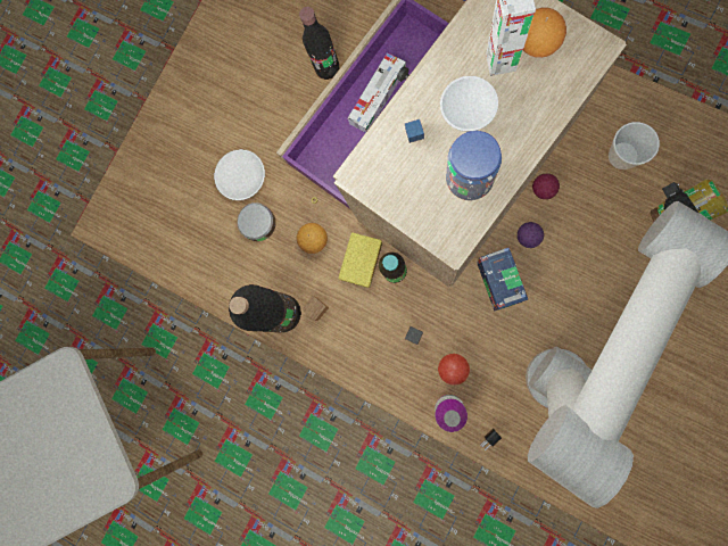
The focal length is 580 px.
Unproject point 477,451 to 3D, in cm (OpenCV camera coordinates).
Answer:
(24.2, 38.0, 124.6)

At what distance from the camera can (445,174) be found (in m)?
0.99

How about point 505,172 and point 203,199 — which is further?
point 203,199

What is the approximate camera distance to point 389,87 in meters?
1.31

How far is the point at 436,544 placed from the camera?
5.958 feet

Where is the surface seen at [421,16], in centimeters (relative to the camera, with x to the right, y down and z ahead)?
(13.1, -58.5, 133.1)

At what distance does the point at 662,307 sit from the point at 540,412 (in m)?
0.46

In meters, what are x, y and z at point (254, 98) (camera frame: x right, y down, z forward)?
(-0.262, -0.417, 1.395)

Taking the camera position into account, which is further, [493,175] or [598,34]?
[598,34]

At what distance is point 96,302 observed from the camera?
203.4cm

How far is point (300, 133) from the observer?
130.3cm

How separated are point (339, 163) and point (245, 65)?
344 millimetres

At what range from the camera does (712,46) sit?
6.211 feet

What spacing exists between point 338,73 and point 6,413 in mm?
1227

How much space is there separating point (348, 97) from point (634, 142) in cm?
64.2

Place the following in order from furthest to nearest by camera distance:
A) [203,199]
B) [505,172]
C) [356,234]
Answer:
[203,199], [356,234], [505,172]

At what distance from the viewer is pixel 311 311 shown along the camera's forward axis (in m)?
1.28

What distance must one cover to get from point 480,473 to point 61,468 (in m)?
1.19

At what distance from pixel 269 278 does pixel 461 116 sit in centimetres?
58.8

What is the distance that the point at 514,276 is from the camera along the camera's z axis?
119.6 centimetres

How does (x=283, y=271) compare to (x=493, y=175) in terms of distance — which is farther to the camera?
(x=283, y=271)

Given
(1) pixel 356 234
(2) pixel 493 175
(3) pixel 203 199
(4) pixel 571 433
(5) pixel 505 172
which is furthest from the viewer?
(3) pixel 203 199

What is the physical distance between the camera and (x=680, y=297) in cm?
86.9
